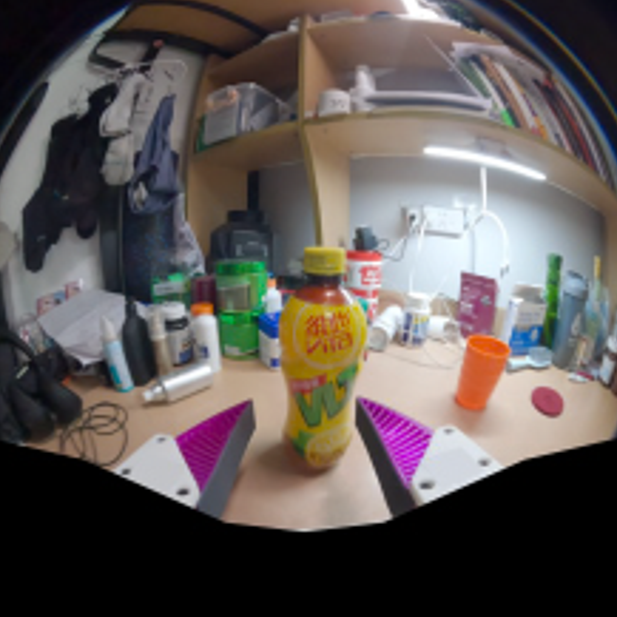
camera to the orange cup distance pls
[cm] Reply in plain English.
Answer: 26.1 centimeters or so.
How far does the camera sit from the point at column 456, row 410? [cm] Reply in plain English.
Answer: 29.2 centimeters or so.
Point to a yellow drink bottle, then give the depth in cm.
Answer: column 325, row 362, 16.8 centimeters
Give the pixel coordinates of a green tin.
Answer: column 237, row 305
